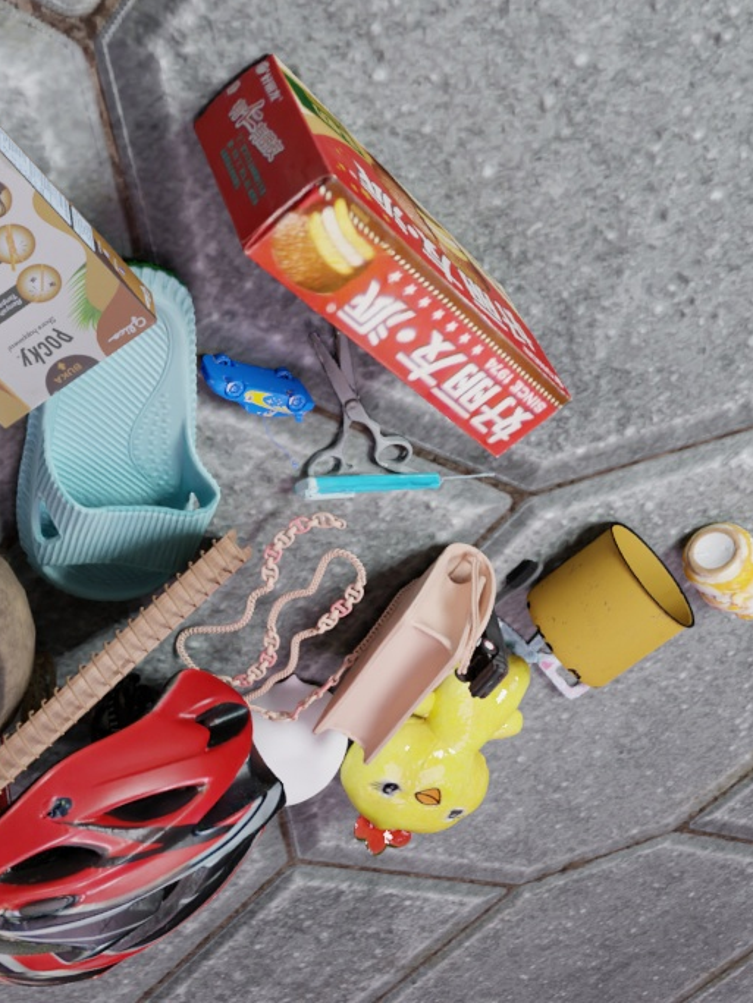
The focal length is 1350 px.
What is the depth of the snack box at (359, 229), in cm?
73.2
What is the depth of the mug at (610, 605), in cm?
106.8
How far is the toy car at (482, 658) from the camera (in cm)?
104.2
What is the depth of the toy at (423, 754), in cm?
113.1
